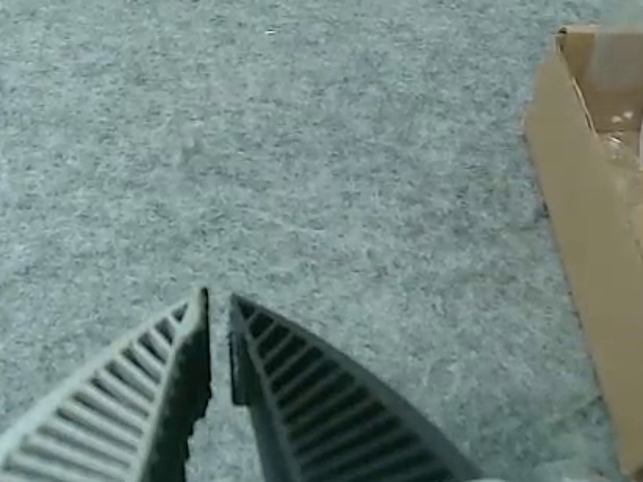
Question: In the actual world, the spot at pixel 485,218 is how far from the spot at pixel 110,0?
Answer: 196 mm.

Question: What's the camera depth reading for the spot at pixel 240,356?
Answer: 121 mm.

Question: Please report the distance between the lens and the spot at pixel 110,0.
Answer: 317 mm.

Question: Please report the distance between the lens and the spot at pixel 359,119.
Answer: 287 mm.

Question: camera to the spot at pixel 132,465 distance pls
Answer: 89 mm.

